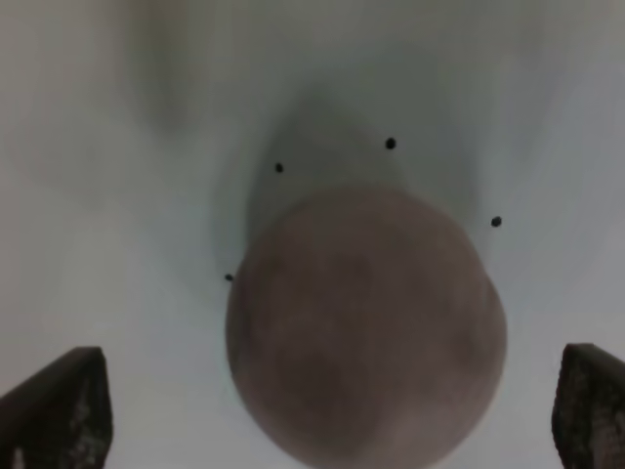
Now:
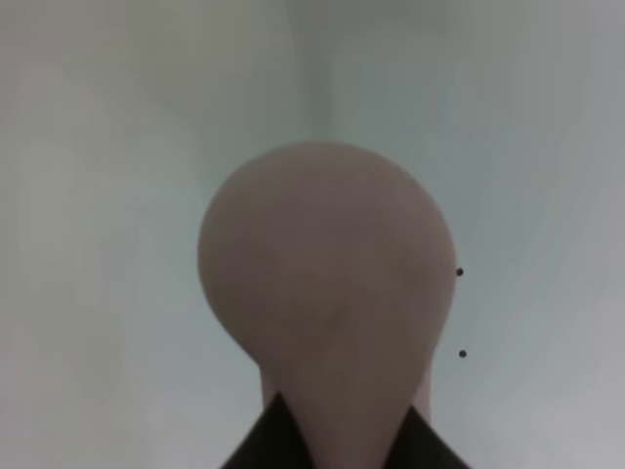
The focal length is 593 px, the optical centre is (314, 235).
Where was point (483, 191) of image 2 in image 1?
[529, 127]
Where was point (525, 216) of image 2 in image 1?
[577, 161]
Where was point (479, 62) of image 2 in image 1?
out of view
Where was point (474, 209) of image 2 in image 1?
[515, 150]
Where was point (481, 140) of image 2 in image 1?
[533, 63]
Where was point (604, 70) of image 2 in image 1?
out of view
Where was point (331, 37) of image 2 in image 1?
out of view
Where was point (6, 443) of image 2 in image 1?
out of view
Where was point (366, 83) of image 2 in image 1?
out of view
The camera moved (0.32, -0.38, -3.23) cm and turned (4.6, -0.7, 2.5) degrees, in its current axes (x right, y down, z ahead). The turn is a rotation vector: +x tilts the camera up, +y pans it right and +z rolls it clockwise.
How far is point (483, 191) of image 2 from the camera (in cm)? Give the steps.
Same point in image 1: (529, 127)
Lens distortion: small
With the camera's turn undone = (529, 127) rotated by (-4.6, 0.7, -2.5) degrees = (531, 166)
Disparity in x = 531 − 483 = 48 px
Pixels from centre = 531 − 314 = 217 px
Depth = (focal length × move right − pixels from centre × move ahead) / disparity = (593 × 0.32 − 217 × (-3.23)) / 48 = (189.76 − (-700.91)) / 48 = 890.67 / 48 = 18.6 cm
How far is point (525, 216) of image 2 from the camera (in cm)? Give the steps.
Same point in image 1: (577, 161)
Lens distortion: small
With the camera's turn undone = (577, 161) rotated by (-4.6, 0.7, -2.5) degrees = (581, 197)
Disparity in x = 581 − 525 = 56 px
Pixels from centre = 581 − 314 = 267 px
Depth = (focal length × move right − pixels from centre × move ahead) / disparity = (593 × 0.32 − 267 × (-3.23)) / 56 = (189.76 − (-862.41)) / 56 = 1052.17 / 56 = 18.8 cm
